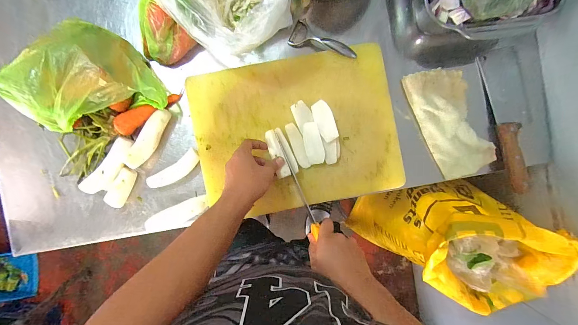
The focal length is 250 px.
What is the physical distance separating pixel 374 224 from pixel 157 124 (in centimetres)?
65.8

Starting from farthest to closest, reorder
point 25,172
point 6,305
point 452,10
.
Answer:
1. point 6,305
2. point 25,172
3. point 452,10

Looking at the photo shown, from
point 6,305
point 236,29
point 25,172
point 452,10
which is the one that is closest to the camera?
point 236,29

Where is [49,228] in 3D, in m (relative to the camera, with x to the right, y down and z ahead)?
(-0.498, 0.137, 0.523)

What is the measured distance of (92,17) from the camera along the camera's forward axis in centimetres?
51.2

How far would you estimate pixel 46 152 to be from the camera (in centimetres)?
52.0

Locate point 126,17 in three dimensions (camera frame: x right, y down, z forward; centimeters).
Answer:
(-33.1, -29.6, 51.4)

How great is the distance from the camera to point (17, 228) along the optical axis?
1.695ft

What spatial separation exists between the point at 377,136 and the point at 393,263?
1099 millimetres

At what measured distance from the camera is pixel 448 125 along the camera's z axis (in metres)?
0.510

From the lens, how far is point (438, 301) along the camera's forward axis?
1.142 metres

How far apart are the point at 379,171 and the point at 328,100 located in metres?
0.179

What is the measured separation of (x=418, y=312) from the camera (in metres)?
1.306

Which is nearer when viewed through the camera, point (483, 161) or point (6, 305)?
point (483, 161)

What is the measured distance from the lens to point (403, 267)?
1345mm

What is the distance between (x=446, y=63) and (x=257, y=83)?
1.369 ft

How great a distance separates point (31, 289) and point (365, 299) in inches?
70.40

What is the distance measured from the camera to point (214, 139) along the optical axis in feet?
1.656

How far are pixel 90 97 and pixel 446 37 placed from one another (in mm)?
708

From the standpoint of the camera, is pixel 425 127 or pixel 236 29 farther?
pixel 425 127

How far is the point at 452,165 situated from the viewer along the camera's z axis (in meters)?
0.522

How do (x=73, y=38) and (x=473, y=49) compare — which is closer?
(x=73, y=38)

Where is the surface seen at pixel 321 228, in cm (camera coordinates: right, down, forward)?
(5.8, 12.0, 45.7)
